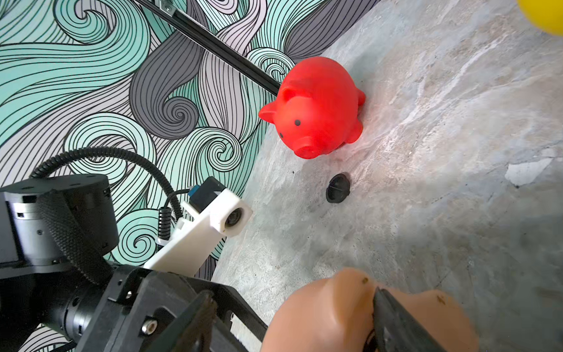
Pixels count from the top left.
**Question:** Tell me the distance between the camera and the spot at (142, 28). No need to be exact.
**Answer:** 23 inches.

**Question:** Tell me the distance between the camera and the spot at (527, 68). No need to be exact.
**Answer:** 6 inches.

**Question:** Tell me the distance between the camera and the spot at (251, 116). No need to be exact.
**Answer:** 28 inches.

